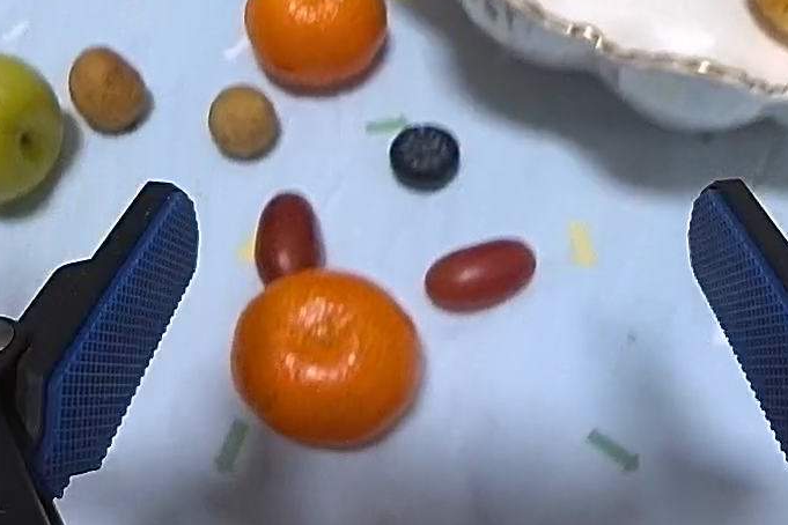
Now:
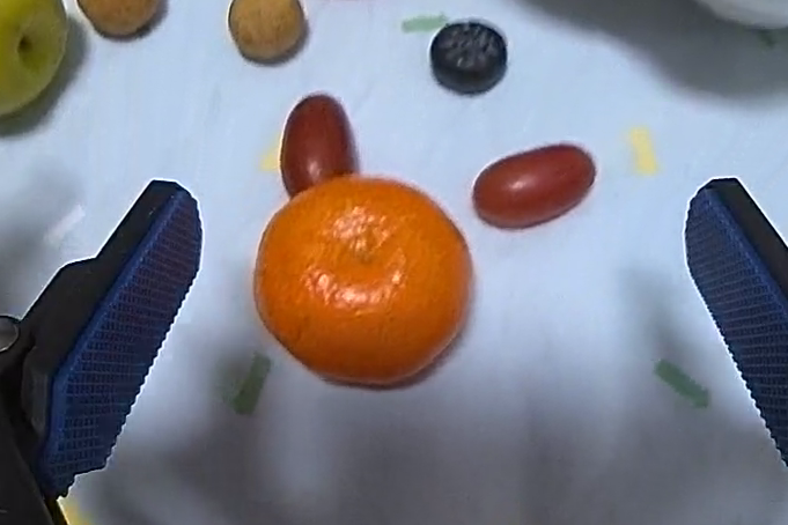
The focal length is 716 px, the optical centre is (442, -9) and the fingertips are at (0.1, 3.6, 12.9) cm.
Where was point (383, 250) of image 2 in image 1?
[340, 335]
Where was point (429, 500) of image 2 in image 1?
out of view
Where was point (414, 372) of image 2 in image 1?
[368, 438]
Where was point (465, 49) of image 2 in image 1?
[420, 152]
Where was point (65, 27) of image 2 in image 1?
[61, 124]
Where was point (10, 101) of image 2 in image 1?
[13, 189]
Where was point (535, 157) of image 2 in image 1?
[481, 250]
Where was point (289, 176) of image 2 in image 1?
[263, 266]
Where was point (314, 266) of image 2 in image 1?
[281, 348]
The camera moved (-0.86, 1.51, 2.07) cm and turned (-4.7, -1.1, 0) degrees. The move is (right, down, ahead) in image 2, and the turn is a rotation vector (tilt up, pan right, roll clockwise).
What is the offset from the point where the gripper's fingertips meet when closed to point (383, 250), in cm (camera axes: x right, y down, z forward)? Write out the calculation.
Same point in image 1: (340, 335)
Lens distortion: too large to triangulate
Depth by eye ~ 13.0 cm
Right of the camera ~ -1.1 cm
Down from the camera ~ 4.9 cm
From the fingertips = (right, down, depth) - fingertips = (-1.1, 4.9, 13.0) - (0.1, 3.6, 12.9) = (-1.2, 1.3, 0.1) cm
Between the fingers? maybe
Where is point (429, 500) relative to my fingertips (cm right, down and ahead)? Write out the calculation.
Same point in image 1: out of view, so can't triangulate
Depth by eye ~ 12.3 cm
Right of the camera ~ -0.3 cm
Down from the camera ~ 10.7 cm
From the fingertips = (right, down, depth) - fingertips = (-0.3, 10.7, 12.3) - (0.1, 3.6, 12.9) = (-0.4, 7.1, -0.6) cm
Between the fingers? no
